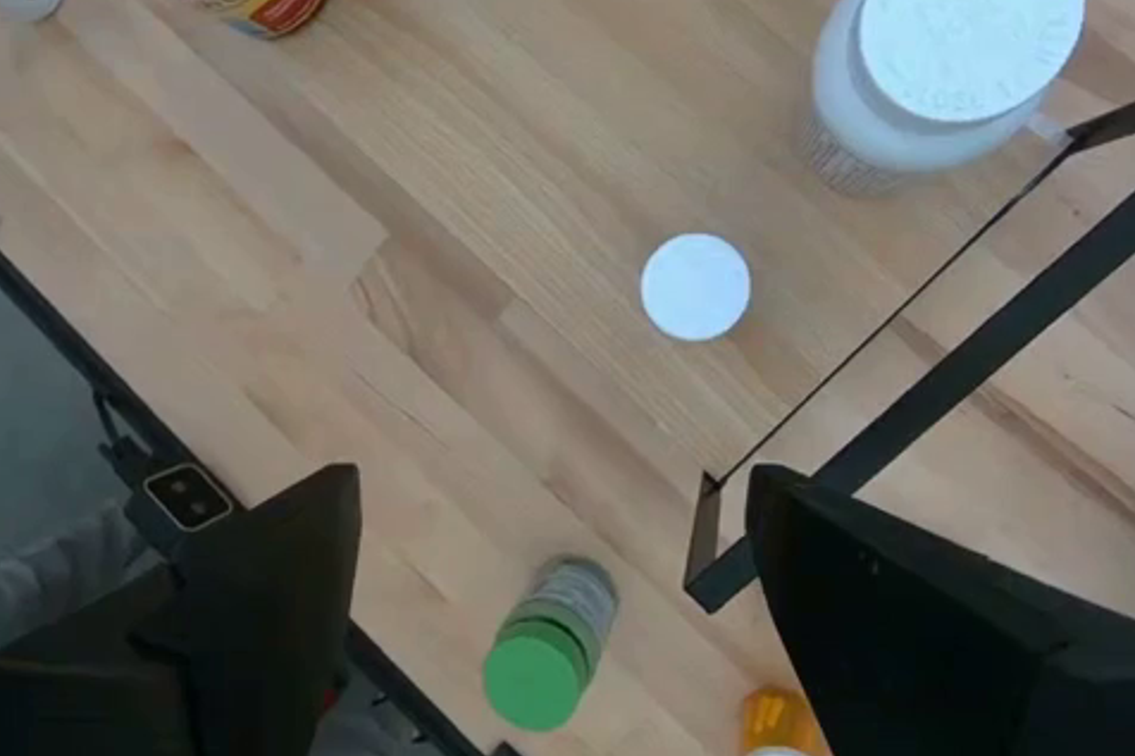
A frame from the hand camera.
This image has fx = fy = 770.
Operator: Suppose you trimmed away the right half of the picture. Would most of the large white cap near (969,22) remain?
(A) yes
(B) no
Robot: B
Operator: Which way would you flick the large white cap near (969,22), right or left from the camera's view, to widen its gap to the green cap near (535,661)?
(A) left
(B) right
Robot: B
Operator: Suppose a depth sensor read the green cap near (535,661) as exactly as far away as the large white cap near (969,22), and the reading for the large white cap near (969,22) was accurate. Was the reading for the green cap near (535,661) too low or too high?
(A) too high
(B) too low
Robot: B
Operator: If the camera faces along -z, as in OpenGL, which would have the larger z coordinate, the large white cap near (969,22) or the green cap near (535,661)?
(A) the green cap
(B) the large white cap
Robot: B
